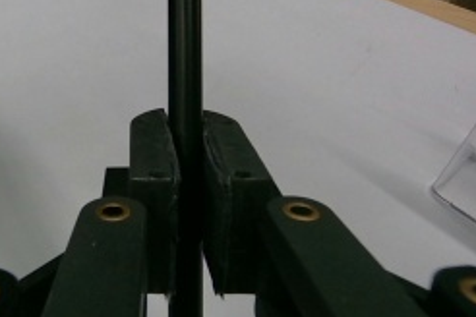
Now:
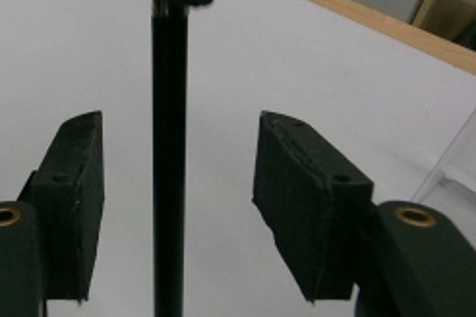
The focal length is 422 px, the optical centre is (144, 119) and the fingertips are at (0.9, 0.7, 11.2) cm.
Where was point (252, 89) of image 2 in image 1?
[271, 67]
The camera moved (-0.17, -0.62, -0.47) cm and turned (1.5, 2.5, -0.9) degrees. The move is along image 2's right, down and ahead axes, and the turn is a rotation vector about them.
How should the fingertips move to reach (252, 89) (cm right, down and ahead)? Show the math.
In image 1: (271, 67)
Lens distortion: small
With the camera's turn undone = (271, 67) rotated by (-1.5, -2.5, 0.9) degrees = (252, 81)
Shift in y = 81 - 89 = -8 px, too small to triangulate
Depth by eye ~ 33.5 cm
Right of the camera = (x - centre x) * depth / focal length = (252 - 144) * 33.5 / 422 = 8.6 cm
Down from the camera = (y - centre y) * depth / focal length = (89 - 119) * 33.5 / 422 = -2.4 cm
Offset = (right, down, depth) - fingertips = (8.6, -2.4, 33.5) - (0.9, 0.7, 11.2) = (7.7, -3.1, 22.3) cm
Is that point where the fingertips would close? no
